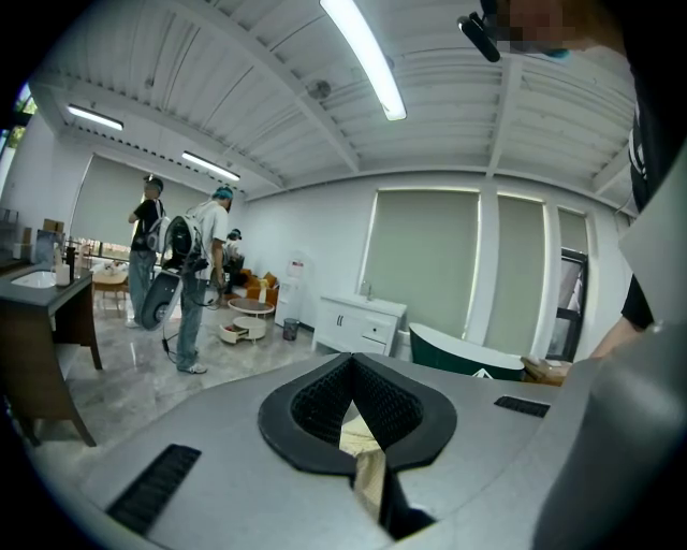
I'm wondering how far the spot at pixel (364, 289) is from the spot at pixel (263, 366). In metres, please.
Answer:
about 1.58 meters
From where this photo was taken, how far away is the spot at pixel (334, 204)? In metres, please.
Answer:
about 2.72 meters
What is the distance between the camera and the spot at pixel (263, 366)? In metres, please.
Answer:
about 1.37 meters
